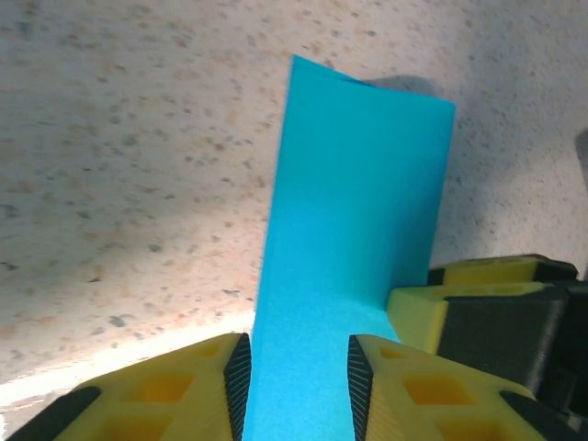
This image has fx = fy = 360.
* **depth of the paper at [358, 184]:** 16.1 centimetres.
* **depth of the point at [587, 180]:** 32.7 centimetres.
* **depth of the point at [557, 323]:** 11.8 centimetres.
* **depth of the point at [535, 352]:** 12.1 centimetres.
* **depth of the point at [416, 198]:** 17.6 centimetres.
